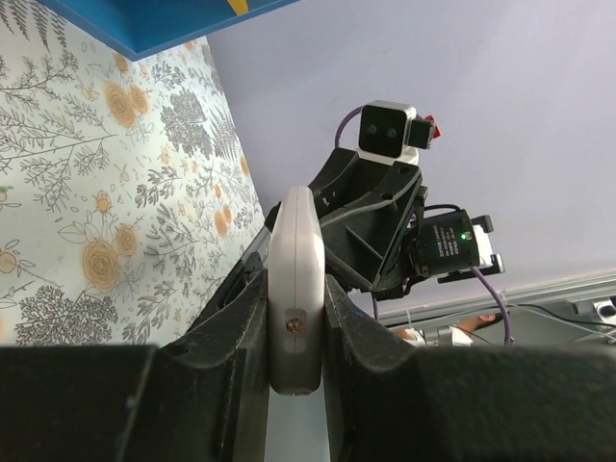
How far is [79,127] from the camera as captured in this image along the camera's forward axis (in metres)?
0.309

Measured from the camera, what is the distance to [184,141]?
0.496 metres

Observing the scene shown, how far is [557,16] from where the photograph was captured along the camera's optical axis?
0.660m

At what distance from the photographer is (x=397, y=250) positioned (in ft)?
0.997

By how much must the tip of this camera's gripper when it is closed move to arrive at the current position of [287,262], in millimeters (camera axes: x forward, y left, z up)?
(-42, 2, 10)

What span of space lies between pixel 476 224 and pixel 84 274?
0.334m

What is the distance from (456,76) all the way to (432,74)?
45mm

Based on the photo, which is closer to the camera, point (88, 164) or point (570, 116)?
point (88, 164)

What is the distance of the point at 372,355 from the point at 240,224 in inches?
22.65

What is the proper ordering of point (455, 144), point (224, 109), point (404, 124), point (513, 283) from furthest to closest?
point (513, 283)
point (455, 144)
point (224, 109)
point (404, 124)

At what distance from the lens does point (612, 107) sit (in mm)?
694

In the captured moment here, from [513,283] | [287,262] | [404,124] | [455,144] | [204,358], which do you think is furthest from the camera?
[513,283]

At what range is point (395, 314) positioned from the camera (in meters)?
0.873

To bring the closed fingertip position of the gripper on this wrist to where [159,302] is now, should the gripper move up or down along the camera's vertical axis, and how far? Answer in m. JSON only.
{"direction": "down", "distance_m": 0.047}

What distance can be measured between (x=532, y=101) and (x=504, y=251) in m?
0.304

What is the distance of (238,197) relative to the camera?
0.655 meters

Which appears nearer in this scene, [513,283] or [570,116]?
[570,116]

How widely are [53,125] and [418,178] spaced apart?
28.0 centimetres

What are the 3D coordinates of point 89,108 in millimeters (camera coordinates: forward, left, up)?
(325, 184, 110)

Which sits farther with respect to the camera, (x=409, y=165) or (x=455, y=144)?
(x=455, y=144)

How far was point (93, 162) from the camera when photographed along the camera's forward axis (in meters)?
0.316

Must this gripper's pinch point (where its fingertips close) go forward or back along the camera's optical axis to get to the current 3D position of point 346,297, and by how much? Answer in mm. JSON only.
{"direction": "back", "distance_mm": 37}

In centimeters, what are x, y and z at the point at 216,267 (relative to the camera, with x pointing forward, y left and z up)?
(50.3, 11.2, -4.3)

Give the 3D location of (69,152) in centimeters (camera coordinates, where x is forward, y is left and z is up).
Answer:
(29.1, 18.0, 6.4)

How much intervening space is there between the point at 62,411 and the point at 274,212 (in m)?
0.197

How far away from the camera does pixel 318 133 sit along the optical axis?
0.770 metres

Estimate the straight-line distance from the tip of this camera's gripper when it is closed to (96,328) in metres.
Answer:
0.202
